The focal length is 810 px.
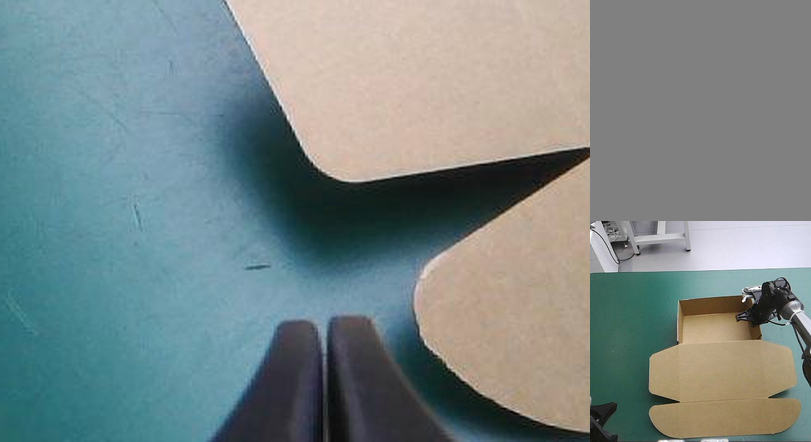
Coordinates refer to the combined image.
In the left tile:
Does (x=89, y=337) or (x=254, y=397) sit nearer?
(x=254, y=397)

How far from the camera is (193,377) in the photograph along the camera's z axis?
0.300m

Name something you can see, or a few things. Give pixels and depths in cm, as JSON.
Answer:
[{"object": "teal-green table", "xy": [13, 176], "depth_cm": 32.3}]

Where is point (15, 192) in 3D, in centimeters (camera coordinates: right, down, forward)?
(-10.9, -1.2, 32.1)

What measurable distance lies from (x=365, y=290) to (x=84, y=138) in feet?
0.424

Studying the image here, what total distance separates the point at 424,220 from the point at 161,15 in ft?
0.478

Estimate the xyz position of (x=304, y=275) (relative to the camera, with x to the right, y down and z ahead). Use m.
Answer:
(0.004, 0.021, 0.316)

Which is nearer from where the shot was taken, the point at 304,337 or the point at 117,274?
the point at 304,337

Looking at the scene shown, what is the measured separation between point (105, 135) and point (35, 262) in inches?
2.30

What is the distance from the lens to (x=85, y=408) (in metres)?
0.294

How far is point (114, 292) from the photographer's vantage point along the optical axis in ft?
1.015

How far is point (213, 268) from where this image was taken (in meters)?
0.315

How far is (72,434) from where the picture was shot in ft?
0.954

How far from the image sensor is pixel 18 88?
1.104ft

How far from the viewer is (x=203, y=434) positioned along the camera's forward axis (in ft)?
0.963

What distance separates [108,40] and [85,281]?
0.355ft

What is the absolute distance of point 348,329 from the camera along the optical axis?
0.113m
